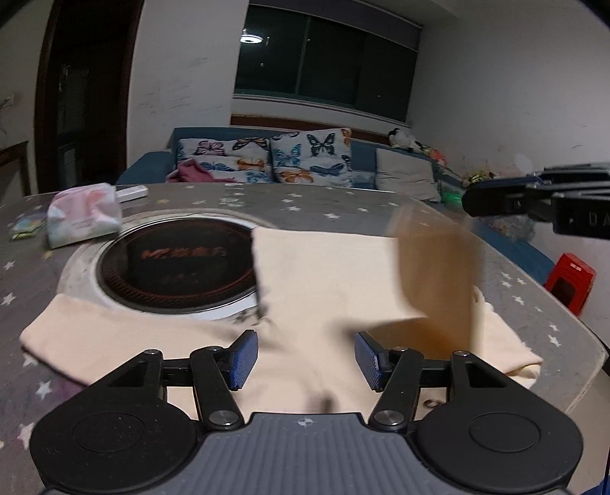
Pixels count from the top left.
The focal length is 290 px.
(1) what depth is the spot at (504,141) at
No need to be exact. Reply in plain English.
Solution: The depth is 1.78 meters.
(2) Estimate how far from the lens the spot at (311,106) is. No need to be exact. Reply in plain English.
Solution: I'd say 2.31 meters.
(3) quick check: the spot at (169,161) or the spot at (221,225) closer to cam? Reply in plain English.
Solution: The spot at (221,225) is closest.
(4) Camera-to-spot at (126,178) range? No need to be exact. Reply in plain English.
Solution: Estimated at 1.04 meters.
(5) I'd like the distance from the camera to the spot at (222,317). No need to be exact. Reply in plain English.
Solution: Estimated at 0.25 meters.
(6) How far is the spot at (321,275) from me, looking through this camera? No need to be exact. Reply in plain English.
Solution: 0.32 meters from the camera.
